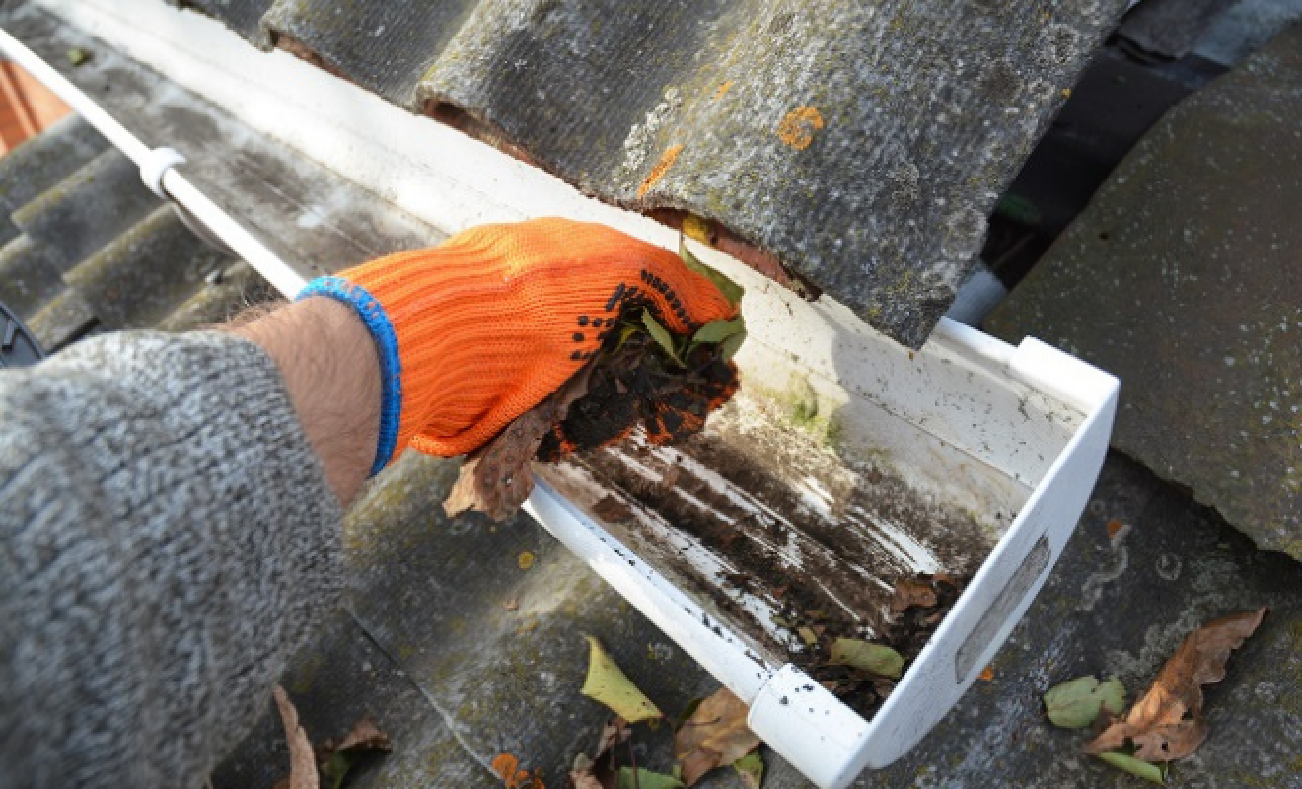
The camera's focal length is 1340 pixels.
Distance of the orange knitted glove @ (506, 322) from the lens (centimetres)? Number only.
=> 56.0
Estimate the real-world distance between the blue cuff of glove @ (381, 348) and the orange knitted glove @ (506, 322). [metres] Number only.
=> 0.062
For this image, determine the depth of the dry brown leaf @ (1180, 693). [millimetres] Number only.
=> 536
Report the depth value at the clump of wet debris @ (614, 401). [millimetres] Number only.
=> 627
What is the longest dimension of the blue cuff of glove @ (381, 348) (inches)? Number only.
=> 2.8
